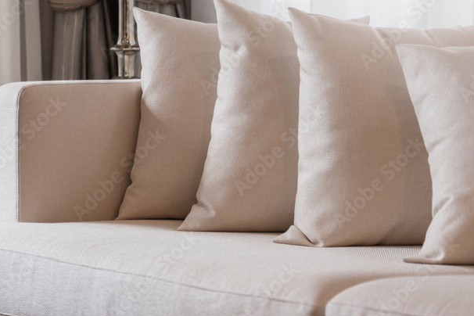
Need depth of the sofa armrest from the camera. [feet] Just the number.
9.3
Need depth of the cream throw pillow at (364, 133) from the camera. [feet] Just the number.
8.1
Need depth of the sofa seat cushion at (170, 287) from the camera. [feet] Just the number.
7.5
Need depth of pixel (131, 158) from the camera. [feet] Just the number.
9.6
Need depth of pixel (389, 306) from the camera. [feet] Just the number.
6.8
